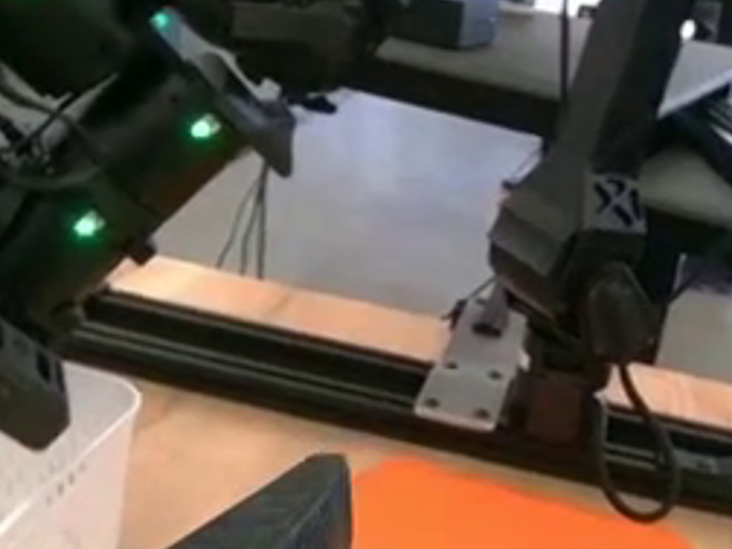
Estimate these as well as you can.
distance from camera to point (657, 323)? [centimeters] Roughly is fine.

53

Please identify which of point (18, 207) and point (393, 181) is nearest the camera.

point (18, 207)

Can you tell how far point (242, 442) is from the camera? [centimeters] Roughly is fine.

55

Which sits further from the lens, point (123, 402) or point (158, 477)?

point (158, 477)

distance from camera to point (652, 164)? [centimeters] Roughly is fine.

97

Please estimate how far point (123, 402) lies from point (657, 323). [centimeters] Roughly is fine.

29

